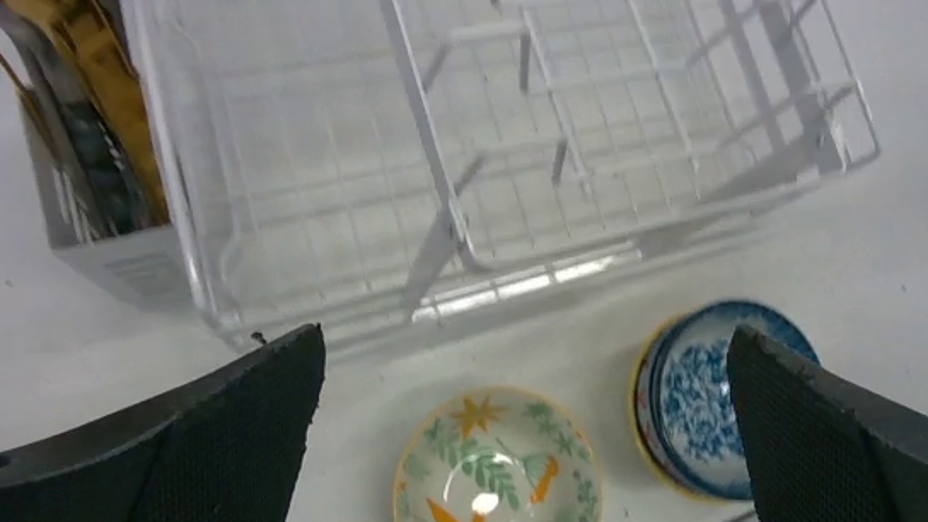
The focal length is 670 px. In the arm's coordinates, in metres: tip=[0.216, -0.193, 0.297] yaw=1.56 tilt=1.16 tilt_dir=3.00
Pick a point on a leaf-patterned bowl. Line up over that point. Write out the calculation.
Leaf-patterned bowl: at (497, 483)
Where the gripper would land: (395, 434)
Offset right in the picture ≈ 0.065 m
Offset up in the picture ≈ -0.029 m
Picture right, in the arm's axes = (cos(yaw), sin(yaw)) = (cos(1.56), sin(1.56)) = (0.011, 1.000)
Picture up, in the arm's axes = (-sin(yaw), cos(yaw)) = (-1.000, 0.011)
Move = offset right × picture right + offset up × picture up = 0.065 × (0.011, 1.000) + (-0.029) × (-1.000, 0.011) = (0.030, 0.065) m
Goal = tip + move = (0.216, -0.193) + (0.030, 0.065) = (0.246, -0.128) m
Length of the move = √(0.030² + 0.065²) = 0.072 m
Lined up before the move (within 0.02 m)? 0.072 ≥ 0.02, so no
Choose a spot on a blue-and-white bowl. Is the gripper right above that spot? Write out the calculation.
Blue-and-white bowl: at (693, 415)
Where the gripper would land: (395, 434)
Offset right in the picture ≈ 0.186 m
Offset up in the picture ≈ 0.013 m
Picture right, in the arm's axes = (cos(yaw), sin(yaw)) = (cos(1.56), sin(1.56)) = (0.011, 1.000)
Picture up, in the arm's axes = (-sin(yaw), cos(yaw)) = (-1.000, 0.011)
Move = offset right × picture right + offset up × picture up = 0.186 × (0.011, 1.000) + 0.013 × (-1.000, 0.011) = (-0.011, 0.186) m
Goal = tip + move = (0.216, -0.193) + (-0.011, 0.186) = (0.205, -0.007) m
Length of the move = √((-0.011)² + 0.186²) = 0.186 m
Lined up (within 0.02 m)? 0.186 ≥ 0.02, so no
